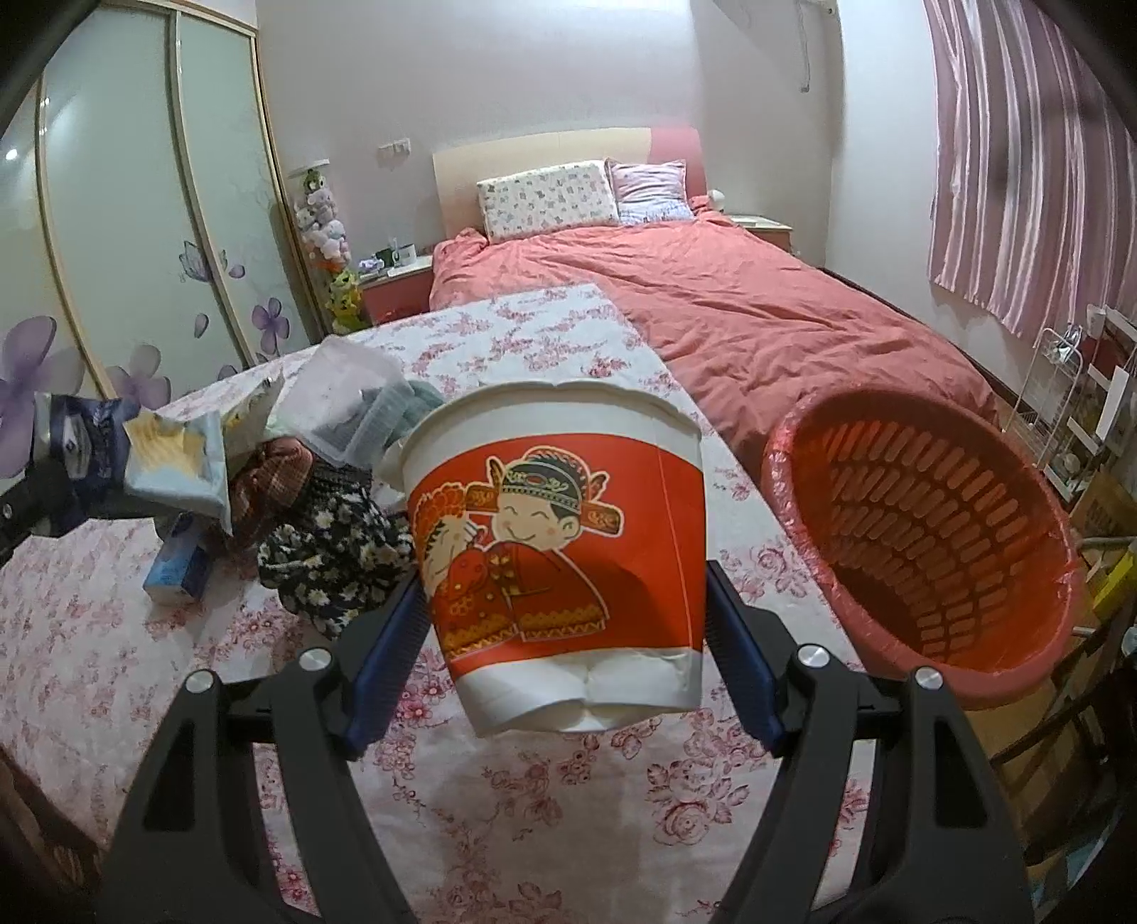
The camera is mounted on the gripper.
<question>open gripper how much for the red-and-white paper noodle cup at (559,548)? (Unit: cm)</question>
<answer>Approximately 6.9 cm.</answer>
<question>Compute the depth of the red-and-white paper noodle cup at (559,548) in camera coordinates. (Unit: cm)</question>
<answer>About 8.9 cm.</answer>
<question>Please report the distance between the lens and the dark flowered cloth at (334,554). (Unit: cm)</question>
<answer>About 16.7 cm from the camera.</answer>
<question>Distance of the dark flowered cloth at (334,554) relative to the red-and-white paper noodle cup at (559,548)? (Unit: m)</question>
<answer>Best guess: 0.128 m.</answer>
